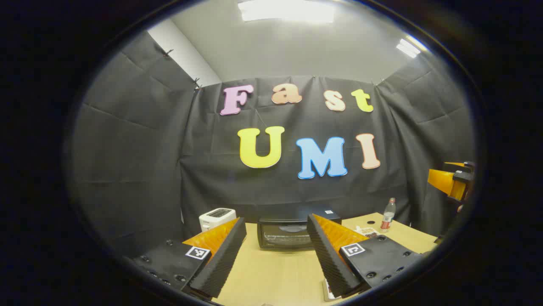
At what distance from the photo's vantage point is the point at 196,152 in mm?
979

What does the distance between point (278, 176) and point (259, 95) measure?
32.93 inches

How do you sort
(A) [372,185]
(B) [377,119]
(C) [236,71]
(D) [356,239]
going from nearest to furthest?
(D) [356,239] → (A) [372,185] → (B) [377,119] → (C) [236,71]

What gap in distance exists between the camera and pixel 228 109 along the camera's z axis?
1.124 meters

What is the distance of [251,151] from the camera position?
974mm

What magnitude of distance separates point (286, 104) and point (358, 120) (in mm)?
662

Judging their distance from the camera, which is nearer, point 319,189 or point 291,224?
point 291,224

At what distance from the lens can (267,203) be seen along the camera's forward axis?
2.905 feet

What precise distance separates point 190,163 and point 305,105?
43.10 inches

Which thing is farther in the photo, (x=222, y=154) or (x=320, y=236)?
(x=222, y=154)

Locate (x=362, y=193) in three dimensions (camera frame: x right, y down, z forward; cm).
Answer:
(67.9, 32.1, 81.3)

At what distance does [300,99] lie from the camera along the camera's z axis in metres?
1.090

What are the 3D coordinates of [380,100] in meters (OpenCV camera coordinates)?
(1.201, -0.690, 1.013)

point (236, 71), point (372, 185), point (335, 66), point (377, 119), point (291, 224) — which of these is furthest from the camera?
point (236, 71)

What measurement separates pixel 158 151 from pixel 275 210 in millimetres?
951

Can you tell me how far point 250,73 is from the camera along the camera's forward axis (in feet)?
7.072

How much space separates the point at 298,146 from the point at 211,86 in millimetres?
1189

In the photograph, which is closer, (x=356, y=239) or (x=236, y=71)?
(x=356, y=239)

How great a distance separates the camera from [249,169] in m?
0.936

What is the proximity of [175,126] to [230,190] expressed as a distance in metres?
0.735

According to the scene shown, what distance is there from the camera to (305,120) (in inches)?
40.30

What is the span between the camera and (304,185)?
893 millimetres

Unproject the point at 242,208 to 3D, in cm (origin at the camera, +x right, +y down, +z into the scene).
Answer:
(-21.0, 42.7, 88.7)
